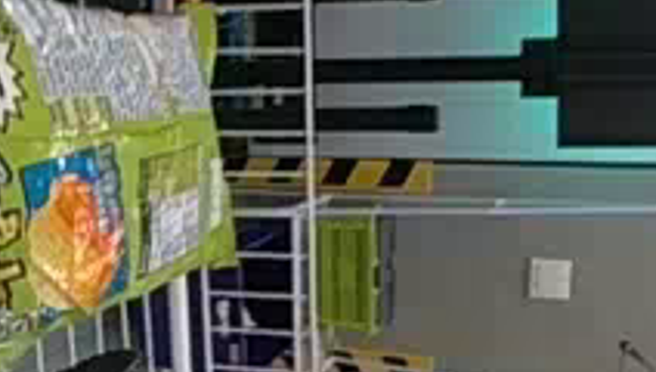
(1) Calculate the distance from the point at x=496, y=147 to the point at x=366, y=327. Give it in m. Digits only.
Solution: 0.68
(2) The point at x=385, y=317 — depth (m)? Digits only.
Solution: 1.97
(3) Not the pixel distance, the real one: how far is the point at x=555, y=258 from the point at x=357, y=246 (m)? Digits only.
Solution: 0.63
